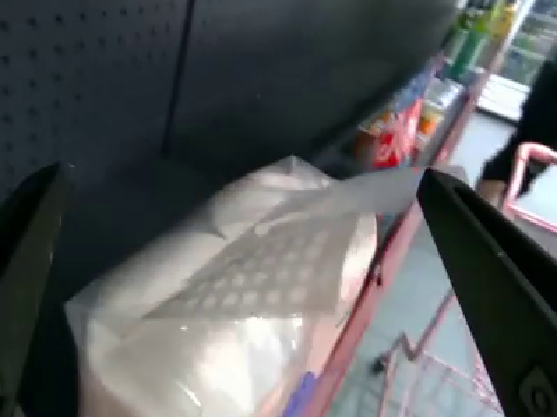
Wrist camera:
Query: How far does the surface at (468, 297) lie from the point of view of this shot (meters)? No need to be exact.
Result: 0.11 meters.
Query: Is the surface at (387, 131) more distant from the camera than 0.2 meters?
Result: Yes.
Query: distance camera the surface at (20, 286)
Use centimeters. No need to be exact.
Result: 9 centimeters.
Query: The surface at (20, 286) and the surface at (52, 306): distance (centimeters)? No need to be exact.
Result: 29 centimeters.
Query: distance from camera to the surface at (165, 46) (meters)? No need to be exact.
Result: 0.50 meters.
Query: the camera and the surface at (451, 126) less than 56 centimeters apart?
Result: No.
